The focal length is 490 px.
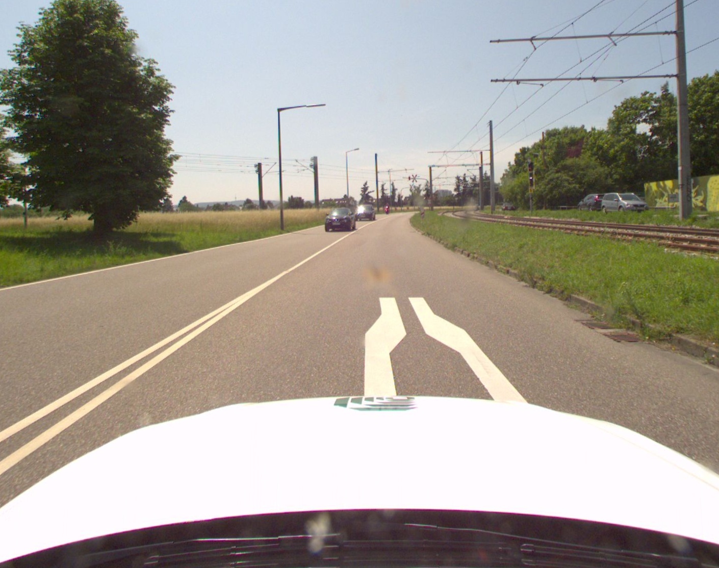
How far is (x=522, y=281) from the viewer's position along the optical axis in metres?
10.5

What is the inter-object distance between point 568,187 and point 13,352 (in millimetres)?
59843

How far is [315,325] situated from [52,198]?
19.8 m

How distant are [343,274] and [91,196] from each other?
12.7 metres

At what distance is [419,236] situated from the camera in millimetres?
26134

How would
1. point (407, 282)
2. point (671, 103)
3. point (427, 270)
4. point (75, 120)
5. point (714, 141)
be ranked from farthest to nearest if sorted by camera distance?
point (671, 103) > point (714, 141) > point (75, 120) > point (427, 270) > point (407, 282)

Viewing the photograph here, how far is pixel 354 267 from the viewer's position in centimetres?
1330

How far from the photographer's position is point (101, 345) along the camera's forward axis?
6147mm

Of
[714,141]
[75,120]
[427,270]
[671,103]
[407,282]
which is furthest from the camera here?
[671,103]

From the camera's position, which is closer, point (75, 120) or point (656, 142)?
point (75, 120)

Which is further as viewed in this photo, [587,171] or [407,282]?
[587,171]

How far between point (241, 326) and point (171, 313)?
1.53 m

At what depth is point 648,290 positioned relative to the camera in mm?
7082

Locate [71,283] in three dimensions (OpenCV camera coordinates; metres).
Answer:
(-6.58, -0.06, 11.54)

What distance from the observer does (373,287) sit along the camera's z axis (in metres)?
9.97

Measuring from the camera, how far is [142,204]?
21.2 metres

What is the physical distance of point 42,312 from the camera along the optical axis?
8.13m

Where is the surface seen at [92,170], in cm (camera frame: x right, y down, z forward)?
(-1089, -458, 1987)

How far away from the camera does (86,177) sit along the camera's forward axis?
19.3m

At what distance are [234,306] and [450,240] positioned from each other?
12.7 meters

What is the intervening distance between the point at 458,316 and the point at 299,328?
2.32 metres

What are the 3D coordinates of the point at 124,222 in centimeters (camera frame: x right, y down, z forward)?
(-1028, -271, 2168)

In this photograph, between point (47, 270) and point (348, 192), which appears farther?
point (348, 192)
